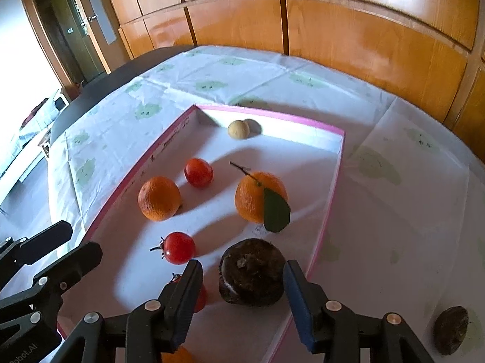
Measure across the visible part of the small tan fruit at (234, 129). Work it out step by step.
True size ≈ 2.5 cm
Edge pixels: (227, 129), (249, 129)
Apparent size = 249 − 227 = 22 px
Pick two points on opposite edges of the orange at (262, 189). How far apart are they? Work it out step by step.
True size ≈ 4.1 cm
Edge pixels: (238, 212), (277, 177)
Apparent size = √((277 − 238)² + (212 − 177)²) = 52 px
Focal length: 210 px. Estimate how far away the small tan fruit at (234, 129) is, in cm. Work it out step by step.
Distance = focal length × true size ÷ apparent size = 210 × 2.5 ÷ 22 = 23.9 cm
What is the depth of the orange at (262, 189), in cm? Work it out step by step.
Distance = focal length × true size ÷ apparent size = 210 × 4.1 ÷ 52 = 16.6 cm
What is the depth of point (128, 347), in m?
0.052
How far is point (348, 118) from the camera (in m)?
0.241
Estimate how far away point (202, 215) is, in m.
0.191
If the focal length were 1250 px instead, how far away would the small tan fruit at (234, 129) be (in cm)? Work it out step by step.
Distance = focal length × true size ÷ apparent size = 1250 × 2.5 ÷ 22 = 142.0 cm
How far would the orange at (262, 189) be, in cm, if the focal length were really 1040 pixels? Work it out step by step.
Distance = focal length × true size ÷ apparent size = 1040 × 4.1 ÷ 52 = 82.0 cm
